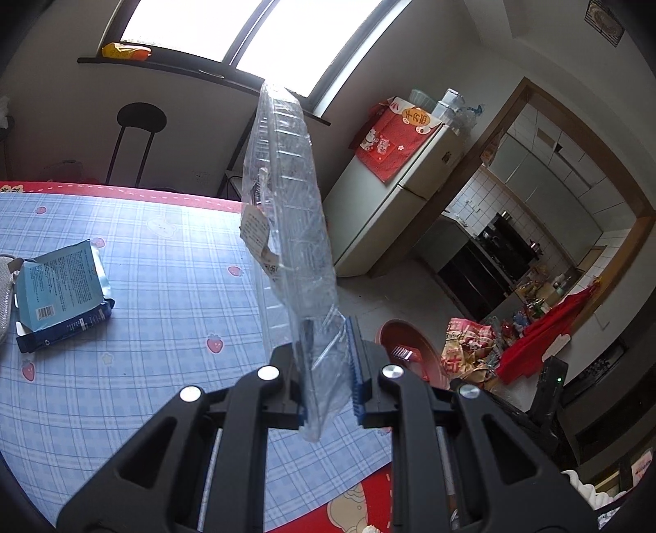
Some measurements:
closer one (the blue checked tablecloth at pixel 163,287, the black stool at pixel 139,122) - the blue checked tablecloth
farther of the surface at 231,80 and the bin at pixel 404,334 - the surface at 231,80
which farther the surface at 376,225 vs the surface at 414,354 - the surface at 376,225
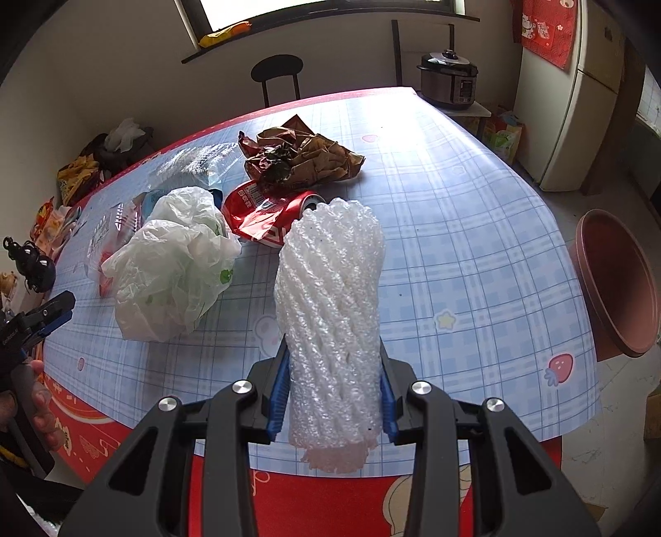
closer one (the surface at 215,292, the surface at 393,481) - the surface at 393,481
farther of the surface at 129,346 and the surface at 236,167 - the surface at 236,167
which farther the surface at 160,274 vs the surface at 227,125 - the surface at 227,125
